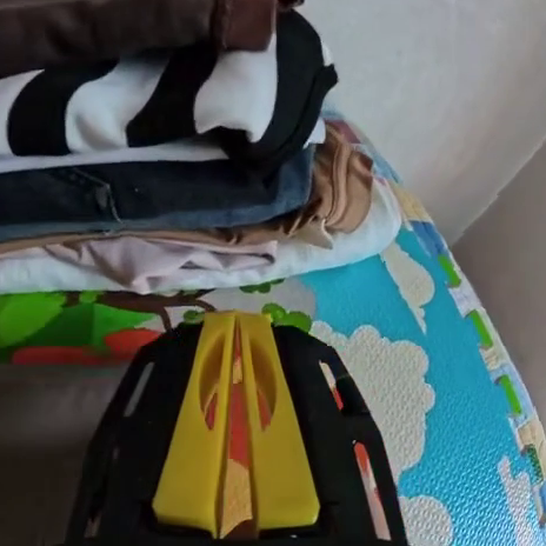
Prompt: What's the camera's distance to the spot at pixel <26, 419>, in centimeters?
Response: It's roughly 19.8 cm from the lens.

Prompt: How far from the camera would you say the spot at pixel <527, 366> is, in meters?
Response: 1.189 m, roughly.

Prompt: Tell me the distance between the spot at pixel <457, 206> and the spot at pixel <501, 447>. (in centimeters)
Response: My estimate is 123.6 cm.

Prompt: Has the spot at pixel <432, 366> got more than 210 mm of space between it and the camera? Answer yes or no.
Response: yes

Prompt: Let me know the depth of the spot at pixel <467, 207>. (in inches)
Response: It's about 52.5 in away.

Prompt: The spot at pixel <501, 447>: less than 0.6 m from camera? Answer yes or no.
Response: yes

